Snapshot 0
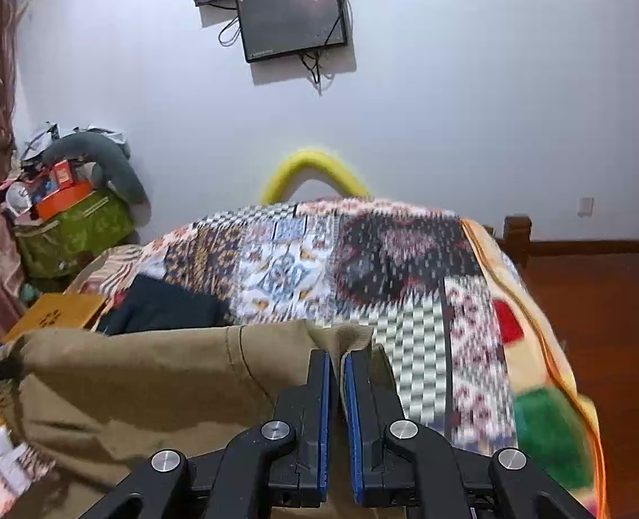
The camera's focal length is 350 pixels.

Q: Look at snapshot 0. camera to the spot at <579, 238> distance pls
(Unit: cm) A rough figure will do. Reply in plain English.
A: The spot at <579, 238> is at a depth of 136 centimetres.
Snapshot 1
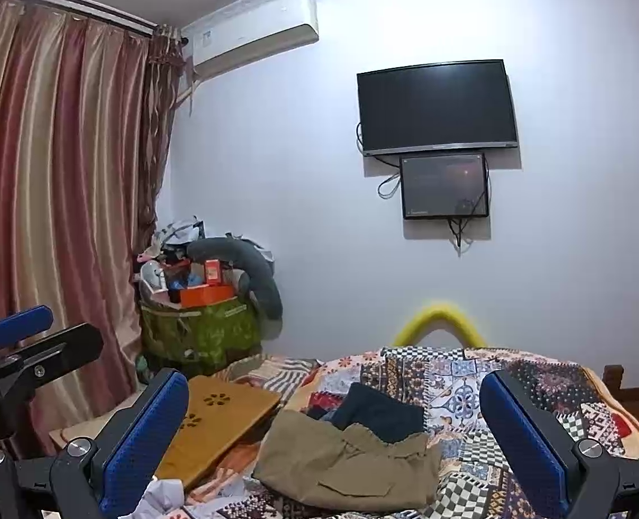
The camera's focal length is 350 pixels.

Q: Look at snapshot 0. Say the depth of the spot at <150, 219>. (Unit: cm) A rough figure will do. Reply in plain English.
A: From where the picture was taken, the spot at <150, 219> is about 169 centimetres away.
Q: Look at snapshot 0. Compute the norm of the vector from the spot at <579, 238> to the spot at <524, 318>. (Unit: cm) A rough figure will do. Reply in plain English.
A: The spot at <579, 238> and the spot at <524, 318> sit about 140 centimetres from each other.
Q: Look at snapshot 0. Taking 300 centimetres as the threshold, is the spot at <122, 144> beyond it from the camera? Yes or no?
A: No.
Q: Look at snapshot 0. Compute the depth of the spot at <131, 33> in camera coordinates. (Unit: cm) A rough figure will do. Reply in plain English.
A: The range from the camera to the spot at <131, 33> is 118 centimetres.
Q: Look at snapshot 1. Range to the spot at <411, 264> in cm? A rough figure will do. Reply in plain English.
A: The spot at <411, 264> is at a depth of 163 centimetres.
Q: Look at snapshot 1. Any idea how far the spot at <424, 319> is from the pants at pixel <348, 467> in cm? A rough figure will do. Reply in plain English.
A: The spot at <424, 319> and the pants at pixel <348, 467> are 120 centimetres apart.
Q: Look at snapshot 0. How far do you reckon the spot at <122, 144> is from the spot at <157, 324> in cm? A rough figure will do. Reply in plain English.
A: The estimated distance from the spot at <157, 324> to the spot at <122, 144> is 134 centimetres.
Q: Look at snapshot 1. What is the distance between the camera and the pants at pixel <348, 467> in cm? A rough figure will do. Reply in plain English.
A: The pants at pixel <348, 467> is at a depth of 49 centimetres.
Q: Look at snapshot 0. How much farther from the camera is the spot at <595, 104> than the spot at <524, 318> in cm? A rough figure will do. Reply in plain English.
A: Compared with the spot at <524, 318>, the spot at <595, 104> is farther from the lens by 63 centimetres.
